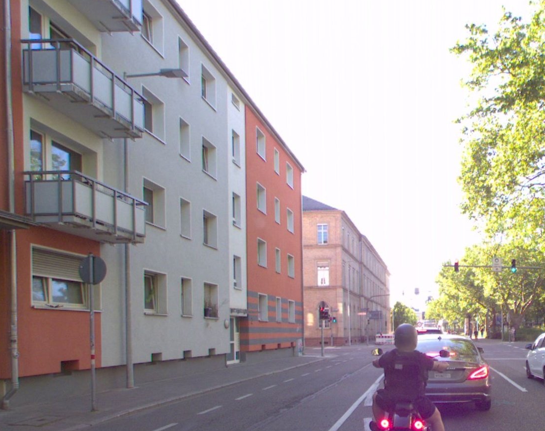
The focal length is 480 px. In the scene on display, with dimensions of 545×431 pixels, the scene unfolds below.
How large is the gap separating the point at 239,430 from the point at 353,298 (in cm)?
4829

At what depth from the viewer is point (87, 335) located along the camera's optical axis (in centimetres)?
1358

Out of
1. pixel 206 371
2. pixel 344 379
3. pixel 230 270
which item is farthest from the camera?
pixel 230 270

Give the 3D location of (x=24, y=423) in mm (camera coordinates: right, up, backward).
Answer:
(-4271, -3751, -9766)

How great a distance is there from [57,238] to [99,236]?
2.84ft

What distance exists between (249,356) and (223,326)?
11.6ft

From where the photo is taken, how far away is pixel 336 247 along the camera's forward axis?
49.6m

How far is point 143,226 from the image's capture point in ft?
47.3

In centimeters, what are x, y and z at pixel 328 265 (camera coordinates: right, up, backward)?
(568, -483, -4978)

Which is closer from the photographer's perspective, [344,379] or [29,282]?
[29,282]

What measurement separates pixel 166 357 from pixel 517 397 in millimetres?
11437

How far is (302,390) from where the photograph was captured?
12.8 metres

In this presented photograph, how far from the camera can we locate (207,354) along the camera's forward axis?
19.2 metres

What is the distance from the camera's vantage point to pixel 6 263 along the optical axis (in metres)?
11.8

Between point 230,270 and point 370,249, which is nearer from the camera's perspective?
point 230,270

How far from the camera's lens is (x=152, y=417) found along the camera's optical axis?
989 centimetres

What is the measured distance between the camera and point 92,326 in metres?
13.7

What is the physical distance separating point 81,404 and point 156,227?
21.8 feet

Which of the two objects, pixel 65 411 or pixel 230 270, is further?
pixel 230 270

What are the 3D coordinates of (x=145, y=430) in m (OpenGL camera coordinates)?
(-2.08, -3.56, -8.55)

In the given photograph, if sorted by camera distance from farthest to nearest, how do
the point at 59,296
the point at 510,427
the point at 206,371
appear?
the point at 206,371 → the point at 59,296 → the point at 510,427

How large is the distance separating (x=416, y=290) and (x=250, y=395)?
40.5 m

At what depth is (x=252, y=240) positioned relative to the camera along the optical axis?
82.0 feet
